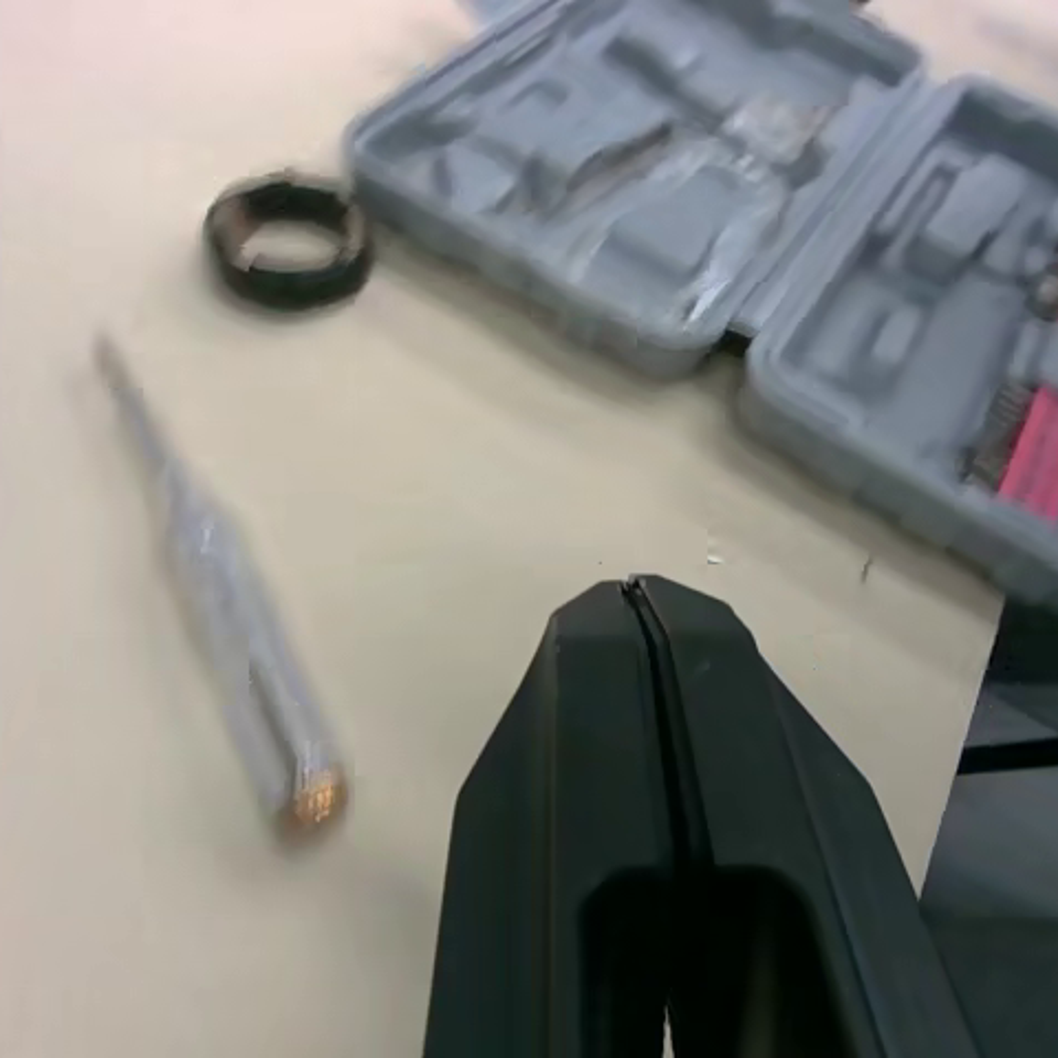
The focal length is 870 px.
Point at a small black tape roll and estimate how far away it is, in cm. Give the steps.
Pixel: (289, 287)
Edges: (215, 261), (366, 223)
Apparent size = sqrt((366 - 215)^2 + (261 - 223)^2) = 156 px
Actual size: about 4.1 cm
Distance = focal length * actual size / apparent size = 870 * 4.1 / 156 = 22.9 cm
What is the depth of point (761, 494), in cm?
21.3
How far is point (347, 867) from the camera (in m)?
0.151
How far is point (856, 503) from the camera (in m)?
0.215
